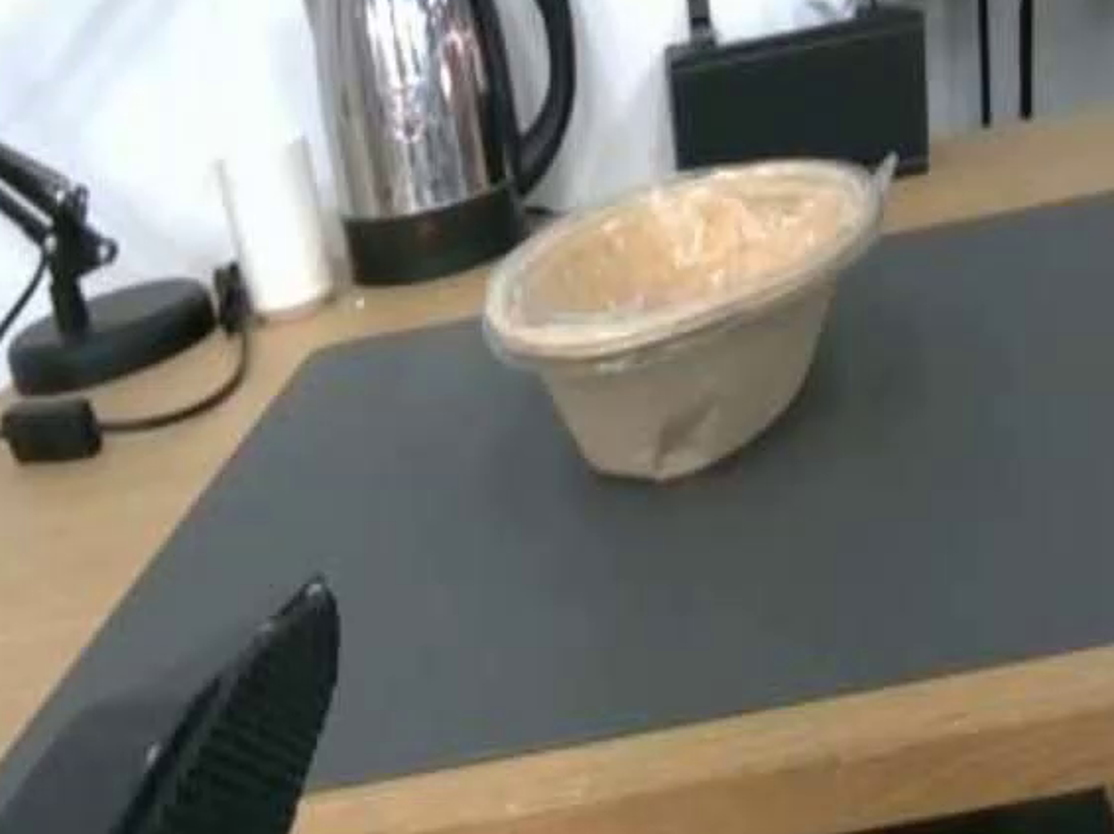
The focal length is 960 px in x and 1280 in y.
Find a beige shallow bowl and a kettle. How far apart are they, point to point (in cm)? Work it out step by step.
Beige shallow bowl: at (658, 264), depth ≈ 45.1 cm
Kettle: at (433, 162), depth ≈ 72.2 cm
Difference in the image plane ≈ 19.8 cm
Depth difference = 72.2 − 45.1 = 27.1 cm
Straight-line distance = √(difference in the image plane² + depth difference²) = √(19.8² + 27.1²) = 33.6 cm
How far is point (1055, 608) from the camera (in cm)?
26.5
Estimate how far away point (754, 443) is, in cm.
38.8
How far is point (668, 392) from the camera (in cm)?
34.4
